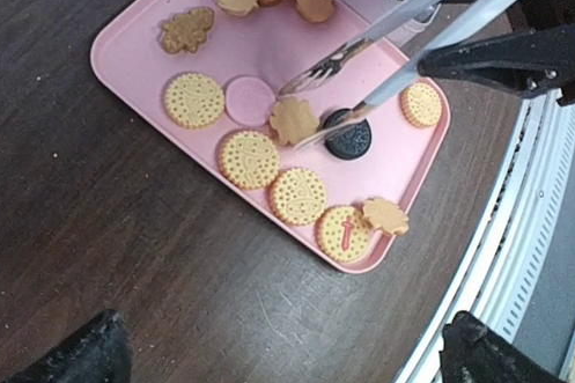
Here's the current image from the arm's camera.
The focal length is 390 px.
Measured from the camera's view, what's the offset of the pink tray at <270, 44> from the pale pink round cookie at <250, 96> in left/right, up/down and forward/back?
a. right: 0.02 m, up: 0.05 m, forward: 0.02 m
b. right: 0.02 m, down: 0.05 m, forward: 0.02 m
a.
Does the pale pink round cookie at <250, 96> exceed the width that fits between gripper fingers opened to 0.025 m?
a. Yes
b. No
a.
